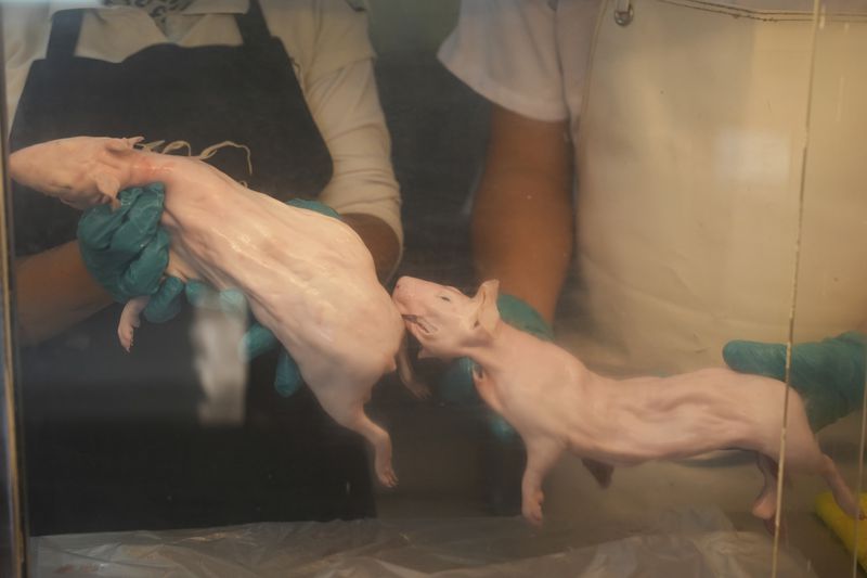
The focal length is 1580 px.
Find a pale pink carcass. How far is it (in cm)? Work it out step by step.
Pixel: (610, 405)
Endpoints: (399, 310), (851, 492)
Span in the image = √((851 - 399)² + (492 - 310)²) = 487 px
Physical span ≈ 45.1 cm
Depth = focal length · physical span / span in the image = 1580 · 45.1 / 487 = 146.3 cm
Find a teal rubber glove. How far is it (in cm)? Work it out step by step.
Pixel: (465, 367)
Endpoints: (467, 403), (528, 304)
Span in the image = √((528 - 467)² + (403 - 304)²) = 116 px
Physical span ≈ 10.7 cm
Depth = focal length · physical span / span in the image = 1580 · 10.7 / 116 = 145.7 cm
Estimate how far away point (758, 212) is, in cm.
144.4
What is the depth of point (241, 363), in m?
1.444
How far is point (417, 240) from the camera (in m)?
1.434
